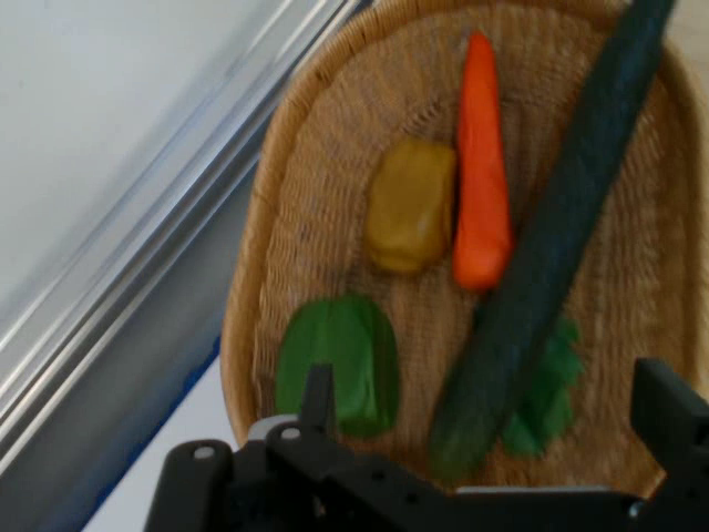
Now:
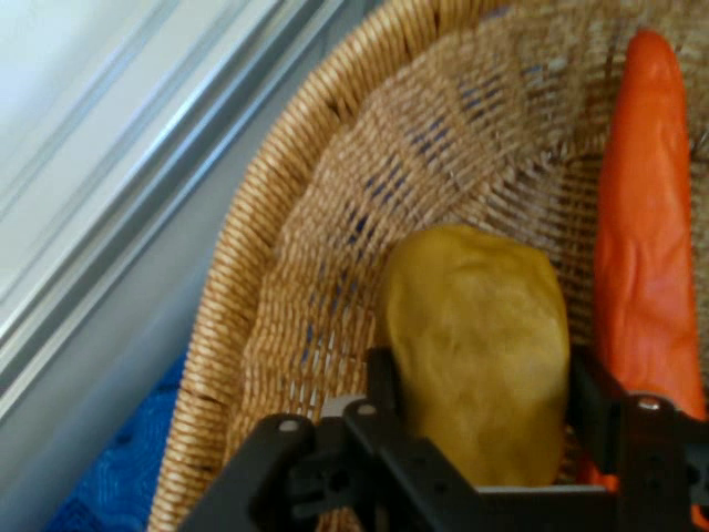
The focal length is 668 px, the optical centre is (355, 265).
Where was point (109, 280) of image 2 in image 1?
[206, 220]
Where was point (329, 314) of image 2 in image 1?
[324, 191]
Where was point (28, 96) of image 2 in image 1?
[161, 117]
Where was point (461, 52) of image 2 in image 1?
[381, 53]
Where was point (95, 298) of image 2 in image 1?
[198, 231]
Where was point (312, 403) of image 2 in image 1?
[317, 232]
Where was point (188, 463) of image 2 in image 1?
[257, 230]
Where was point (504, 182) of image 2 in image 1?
[413, 121]
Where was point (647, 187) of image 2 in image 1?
[469, 105]
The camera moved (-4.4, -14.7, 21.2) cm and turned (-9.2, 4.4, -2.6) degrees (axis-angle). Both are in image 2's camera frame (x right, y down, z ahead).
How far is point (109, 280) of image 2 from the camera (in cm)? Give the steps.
Match in image 1: (206, 220)
Lens distortion: small
Corrected for the turn = (206, 220) rotated by (9.2, -4.4, 2.6) degrees = (151, 100)
Disparity in y = 100 - 280 = -180 px
Pixels from centre = 100 - 265 = -165 px
Depth = (focal length * move down - pixels from centre * move ahead) / disparity = (668 * (-14.7) - (-165) * 21.2) / (-180) = (-9819.6 - (-3498)) / (-180) = -6321.6 / (-180) = 35.1 cm
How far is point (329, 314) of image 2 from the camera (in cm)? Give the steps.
Match in image 1: (324, 191)
Lens distortion: small
Corrected for the turn = (324, 191) rotated by (9.2, -4.4, 2.6) degrees = (276, 76)
Disparity in y = 76 - 314 = -238 px
Pixels from centre = 76 - 265 = -189 px
Depth = (focal length * move down - pixels from centre * move ahead) / disparity = (668 * (-14.7) - (-189) * 21.2) / (-238) = (-9819.6 - (-4006.8)) / (-238) = -5812.8 / (-238) = 24.4 cm
